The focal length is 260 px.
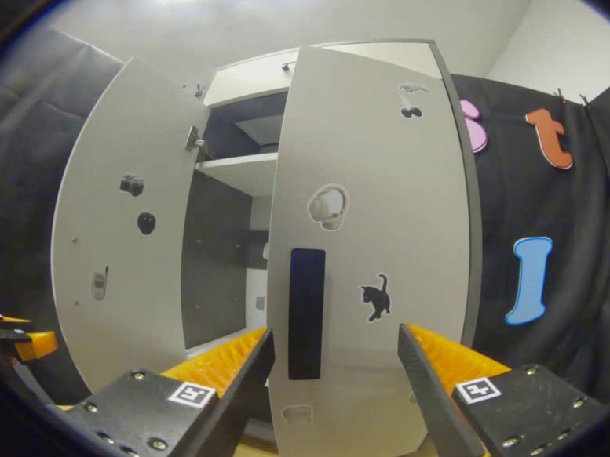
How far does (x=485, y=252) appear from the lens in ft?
2.031

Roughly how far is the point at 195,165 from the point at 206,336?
45.8 cm

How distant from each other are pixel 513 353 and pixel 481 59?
2.393 meters

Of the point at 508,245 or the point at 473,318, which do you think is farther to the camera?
the point at 508,245

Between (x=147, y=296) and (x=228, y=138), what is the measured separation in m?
0.469

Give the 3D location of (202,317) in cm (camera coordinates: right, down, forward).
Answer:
(-25.0, 24.2, 53.7)

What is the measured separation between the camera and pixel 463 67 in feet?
4.771

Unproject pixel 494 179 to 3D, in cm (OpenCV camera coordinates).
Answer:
(59.3, -17.8, 61.4)

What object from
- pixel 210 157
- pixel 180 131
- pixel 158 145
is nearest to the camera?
pixel 158 145

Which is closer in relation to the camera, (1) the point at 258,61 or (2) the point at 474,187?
(2) the point at 474,187

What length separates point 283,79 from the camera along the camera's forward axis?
1.428 feet

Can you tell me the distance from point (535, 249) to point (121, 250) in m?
1.030

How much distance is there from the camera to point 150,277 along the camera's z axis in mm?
362

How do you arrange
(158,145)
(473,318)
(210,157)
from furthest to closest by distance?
1. (210,157)
2. (158,145)
3. (473,318)

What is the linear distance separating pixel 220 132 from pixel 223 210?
0.227 m

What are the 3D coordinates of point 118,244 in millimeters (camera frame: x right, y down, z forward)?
(-278, 27, 297)

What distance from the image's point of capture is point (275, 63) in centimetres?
44.9

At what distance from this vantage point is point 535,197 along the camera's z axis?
554 millimetres

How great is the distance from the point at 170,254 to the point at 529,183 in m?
1.006

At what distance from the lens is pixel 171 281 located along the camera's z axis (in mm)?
415

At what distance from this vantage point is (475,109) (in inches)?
25.27

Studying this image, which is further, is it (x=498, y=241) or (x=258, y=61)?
(x=498, y=241)

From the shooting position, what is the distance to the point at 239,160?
1.545ft
